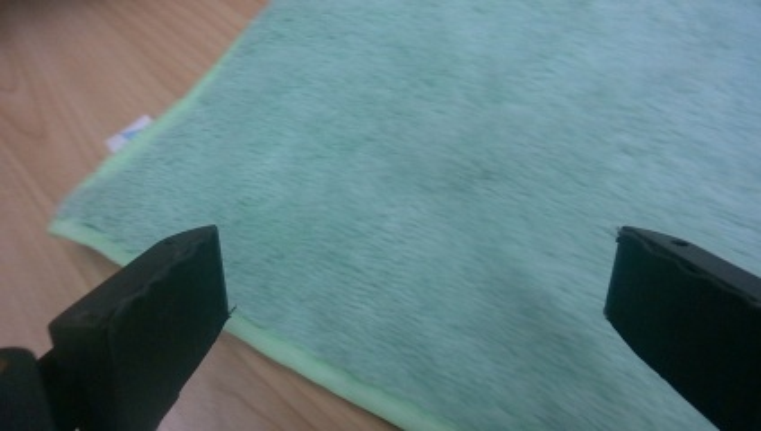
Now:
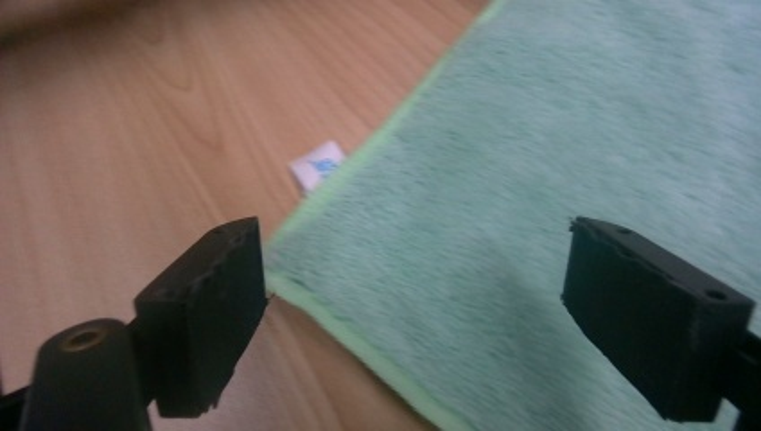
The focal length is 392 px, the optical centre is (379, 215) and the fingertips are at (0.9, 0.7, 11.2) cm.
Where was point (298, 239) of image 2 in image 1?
[93, 192]
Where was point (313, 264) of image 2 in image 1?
[107, 211]
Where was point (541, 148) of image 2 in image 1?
[319, 92]
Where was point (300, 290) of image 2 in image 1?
[91, 231]
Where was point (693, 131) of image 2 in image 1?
[442, 61]
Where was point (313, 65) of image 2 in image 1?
[132, 54]
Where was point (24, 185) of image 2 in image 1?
out of view
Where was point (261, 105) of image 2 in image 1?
[83, 94]
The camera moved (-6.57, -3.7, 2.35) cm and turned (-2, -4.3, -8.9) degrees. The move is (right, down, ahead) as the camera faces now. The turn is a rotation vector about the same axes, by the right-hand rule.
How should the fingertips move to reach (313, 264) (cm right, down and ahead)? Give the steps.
Same point in image 1: (107, 211)
Lens distortion: small
Without the rotation = (107, 211) rotated by (2, 4.3, 8.9) degrees = (152, 160)
Shift in x = 152 − 313 = -161 px
Pixels from centre = 152 − 379 = -227 px
Depth = (focal length × move right − pixels from centre × move ahead) / shift = (392 × (-6.57) − (-227) × 2.35) / (-161) = (-2575.44 − (-533.45)) / (-161) = -2041.99 / (-161) = 12.7 cm
Right of the camera = (x − centre x) × depth / focal length = (313 − 379) × 12.7 / 392 = -2.1 cm
Down from the camera = (y − centre y) × depth / focal length = (264 − 215) × 12.7 / 392 = 1.6 cm
Offset = (right, down, depth) − fingertips = (-2.1, 1.6, 12.7) − (0.9, 0.7, 11.2) = (-3.0, 0.9, 1.5) cm
Between the fingers? maybe
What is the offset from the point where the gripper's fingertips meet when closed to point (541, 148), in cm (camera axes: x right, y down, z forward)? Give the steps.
Same point in image 1: (319, 92)
Lens distortion: small
Without the rotation = (319, 92) rotated by (2, 4.3, 8.9) degrees = (369, 72)
Shift in x = 369 − 541 = -172 px
Pixels from centre = 369 − 379 = -10 px
Depth = (focal length × move right − pixels from centre × move ahead) / shift = (392 × (-6.57) − (-10) × 2.35) / (-172) = (-2575.44 − (-23.5)) / (-172) = -2551.94 / (-172) = 14.8 cm
Right of the camera = (x − centre x) × depth / focal length = (541 − 379) × 14.8 / 392 = 6.1 cm
Down from the camera = (y − centre y) × depth / focal length = (148 − 215) × 14.8 / 392 = -2.5 cm
Offset = (right, down, depth) − fingertips = (6.1, -2.5, 14.8) − (0.9, 0.7, 11.2) = (5.2, -3.2, 3.6) cm
Between the fingers? no
